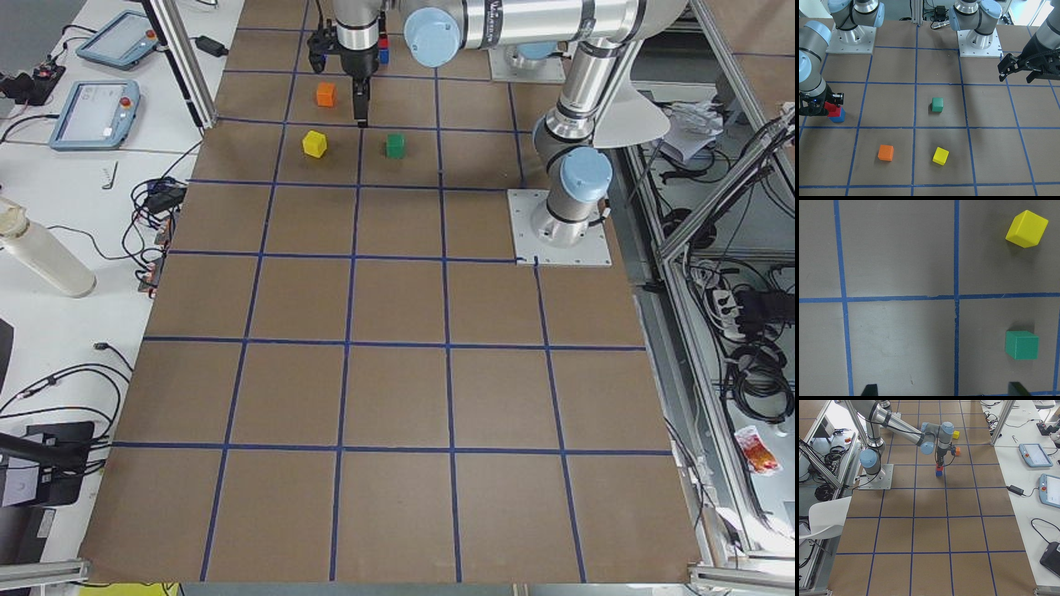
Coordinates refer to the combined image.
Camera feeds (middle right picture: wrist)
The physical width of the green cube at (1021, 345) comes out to 68 mm.
